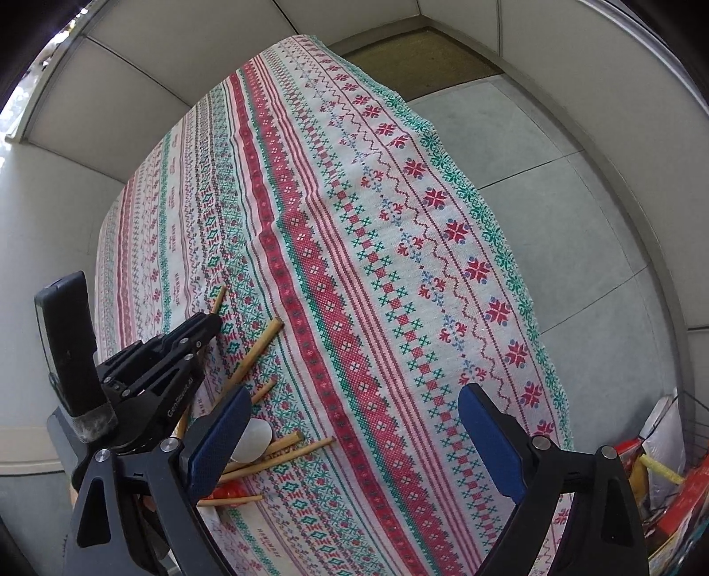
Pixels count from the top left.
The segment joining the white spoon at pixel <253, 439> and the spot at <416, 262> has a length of 19 centimeters.
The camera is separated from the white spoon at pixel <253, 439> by 20 centimeters.
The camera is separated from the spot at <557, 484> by 5 centimeters.
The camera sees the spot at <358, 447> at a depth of 17 centimeters.
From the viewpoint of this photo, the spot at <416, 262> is 17 centimeters away.
